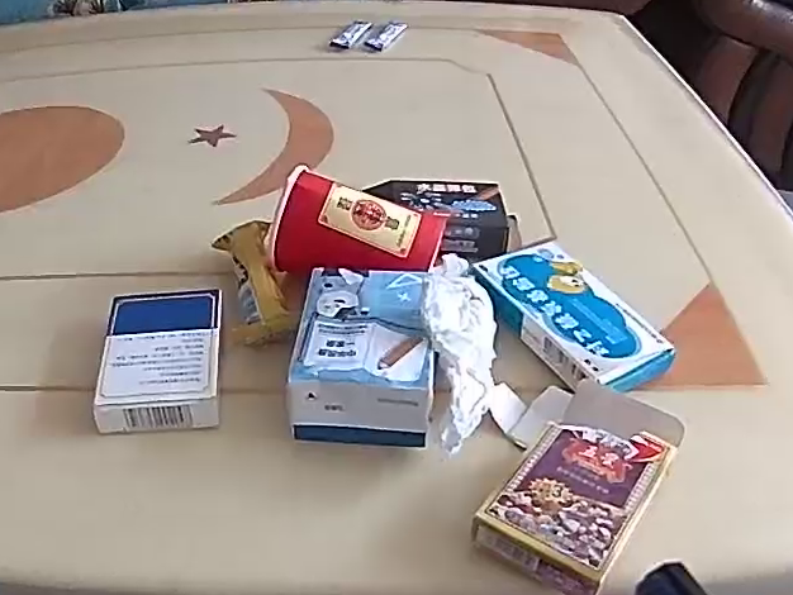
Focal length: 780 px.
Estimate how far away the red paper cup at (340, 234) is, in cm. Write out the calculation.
True size ≈ 8.6 cm
Edge pixels: (275, 212), (431, 266)
Size in the image = sqrt((431 - 275)^2 + (266 - 212)^2) = 165 px
Distance = focal length * true size / size in the image = 780 * 8.6 / 165 = 40.7 cm
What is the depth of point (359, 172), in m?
0.558
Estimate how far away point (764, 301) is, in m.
0.444
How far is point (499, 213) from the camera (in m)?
0.465
